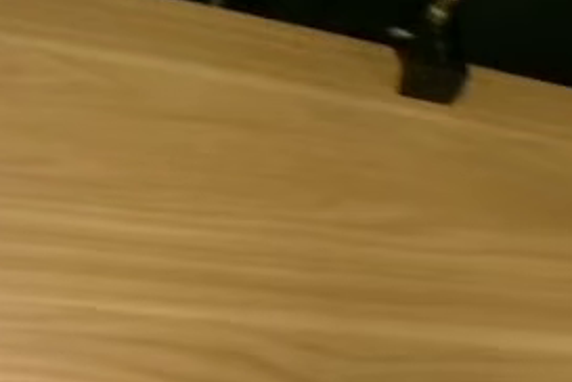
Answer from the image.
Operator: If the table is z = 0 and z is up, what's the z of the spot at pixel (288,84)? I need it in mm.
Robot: It's 0 millimetres up.
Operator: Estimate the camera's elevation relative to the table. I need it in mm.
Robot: It's 417 millimetres up.
